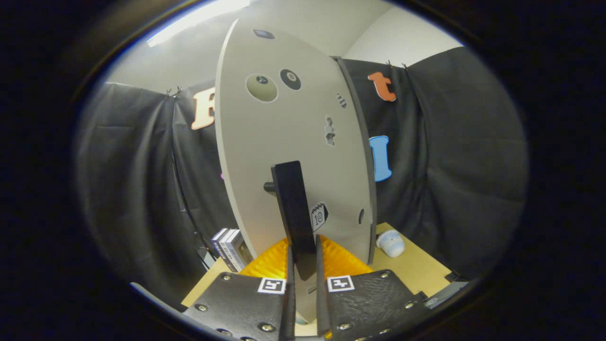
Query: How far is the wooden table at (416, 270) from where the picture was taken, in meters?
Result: 0.342m
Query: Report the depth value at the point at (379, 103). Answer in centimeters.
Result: 64.4cm
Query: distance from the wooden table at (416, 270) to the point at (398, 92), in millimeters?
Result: 978mm
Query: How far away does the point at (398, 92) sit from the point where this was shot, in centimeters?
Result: 63.4cm
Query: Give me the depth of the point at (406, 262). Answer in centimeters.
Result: 40.5cm
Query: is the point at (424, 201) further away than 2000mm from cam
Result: no
